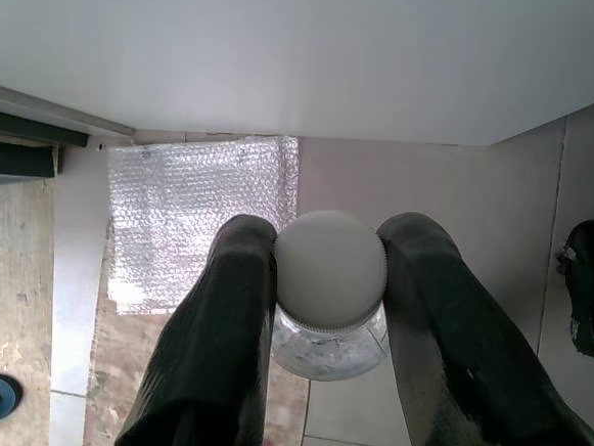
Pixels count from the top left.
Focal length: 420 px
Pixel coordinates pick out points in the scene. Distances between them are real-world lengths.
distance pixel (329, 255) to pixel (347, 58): 9.7 inches
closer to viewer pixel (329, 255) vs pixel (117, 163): pixel (329, 255)
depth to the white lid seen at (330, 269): 3.5 inches
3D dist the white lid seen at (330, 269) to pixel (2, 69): 17.1 inches
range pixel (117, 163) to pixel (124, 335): 11.8 inches
